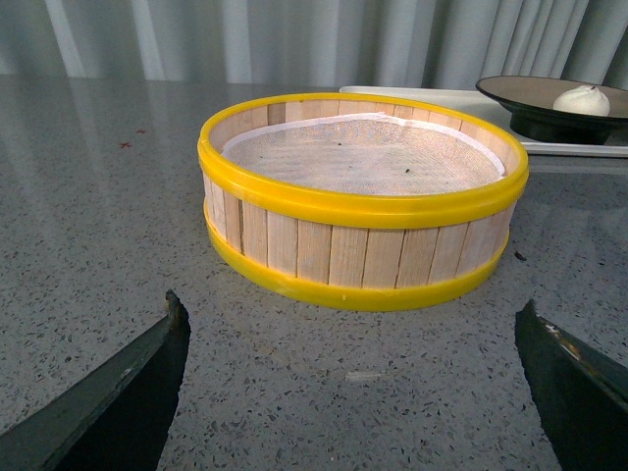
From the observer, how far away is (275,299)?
217 mm

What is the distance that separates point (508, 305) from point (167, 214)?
237 mm

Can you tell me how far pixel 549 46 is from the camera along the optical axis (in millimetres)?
669

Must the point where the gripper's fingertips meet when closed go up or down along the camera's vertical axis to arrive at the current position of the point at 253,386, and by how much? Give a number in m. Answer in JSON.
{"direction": "down", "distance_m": 0.041}

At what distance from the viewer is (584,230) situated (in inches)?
11.82

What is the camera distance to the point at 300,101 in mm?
349

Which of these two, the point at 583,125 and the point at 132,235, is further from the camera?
the point at 583,125

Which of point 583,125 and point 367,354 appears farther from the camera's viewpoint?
point 583,125

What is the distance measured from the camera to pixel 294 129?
1.166 feet

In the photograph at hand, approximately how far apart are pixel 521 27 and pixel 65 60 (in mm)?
780

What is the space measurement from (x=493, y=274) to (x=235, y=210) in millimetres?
163

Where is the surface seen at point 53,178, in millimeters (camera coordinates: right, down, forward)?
(-225, -55, 336)

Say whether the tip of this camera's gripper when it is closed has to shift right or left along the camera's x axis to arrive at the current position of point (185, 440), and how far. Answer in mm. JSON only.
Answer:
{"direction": "left", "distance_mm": 57}

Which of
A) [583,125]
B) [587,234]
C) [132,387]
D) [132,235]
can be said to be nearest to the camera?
[132,387]

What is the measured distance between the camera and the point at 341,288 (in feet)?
0.68

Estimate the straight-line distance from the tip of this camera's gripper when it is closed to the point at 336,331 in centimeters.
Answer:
10.1

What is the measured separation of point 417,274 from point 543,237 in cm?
14.4

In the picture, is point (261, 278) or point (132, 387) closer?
point (132, 387)

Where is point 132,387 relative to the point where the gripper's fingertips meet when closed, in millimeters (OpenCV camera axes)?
(-43, 6, -29)

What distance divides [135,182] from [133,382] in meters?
0.30

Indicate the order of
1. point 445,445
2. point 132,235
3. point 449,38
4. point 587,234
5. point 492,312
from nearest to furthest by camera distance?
point 445,445
point 492,312
point 132,235
point 587,234
point 449,38

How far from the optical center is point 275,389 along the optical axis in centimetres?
16.8

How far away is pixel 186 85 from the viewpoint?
67.4cm

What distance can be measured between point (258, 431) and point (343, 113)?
293 mm

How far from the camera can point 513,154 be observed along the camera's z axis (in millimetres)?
252

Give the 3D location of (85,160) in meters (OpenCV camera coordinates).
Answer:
(-0.217, -0.077, 0.370)

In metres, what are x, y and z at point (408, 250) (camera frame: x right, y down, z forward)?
(0.047, 0.005, 0.194)
